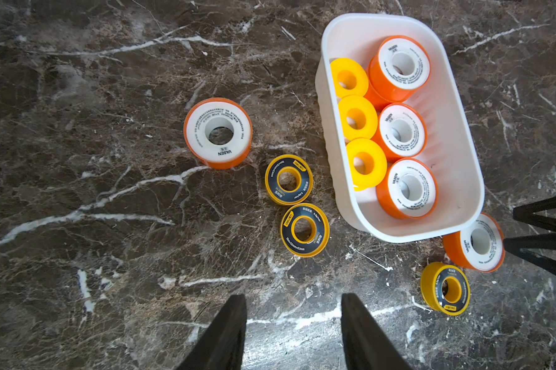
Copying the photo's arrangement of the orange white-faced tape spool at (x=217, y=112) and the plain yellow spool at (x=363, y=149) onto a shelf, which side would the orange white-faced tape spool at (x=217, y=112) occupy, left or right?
left
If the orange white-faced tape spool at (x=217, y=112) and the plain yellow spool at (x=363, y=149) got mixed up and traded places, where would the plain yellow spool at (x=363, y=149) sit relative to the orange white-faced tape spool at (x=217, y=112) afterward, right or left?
left
